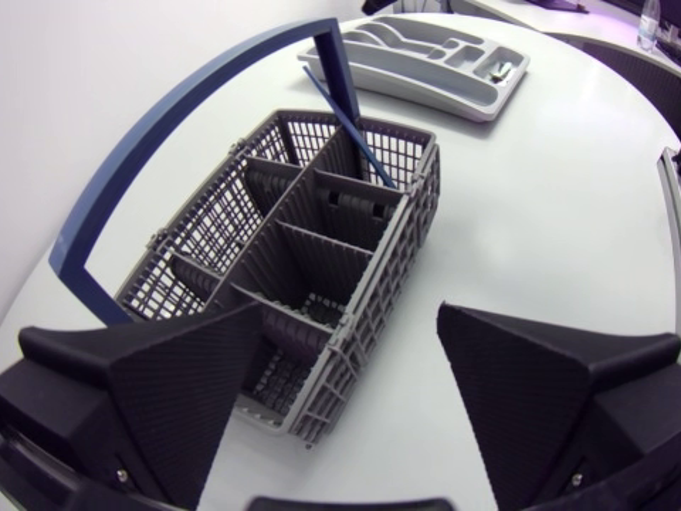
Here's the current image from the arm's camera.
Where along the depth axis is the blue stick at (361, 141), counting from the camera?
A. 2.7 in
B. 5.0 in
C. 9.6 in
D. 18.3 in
C.
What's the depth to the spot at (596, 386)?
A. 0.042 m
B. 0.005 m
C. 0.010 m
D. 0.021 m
A.
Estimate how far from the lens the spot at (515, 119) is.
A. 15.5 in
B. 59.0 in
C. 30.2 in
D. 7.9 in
A.
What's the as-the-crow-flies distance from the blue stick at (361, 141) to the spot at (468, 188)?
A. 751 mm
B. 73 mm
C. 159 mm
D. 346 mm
C.
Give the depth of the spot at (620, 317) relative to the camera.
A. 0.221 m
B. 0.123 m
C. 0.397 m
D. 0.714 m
A.
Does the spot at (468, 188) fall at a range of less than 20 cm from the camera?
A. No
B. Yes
A.
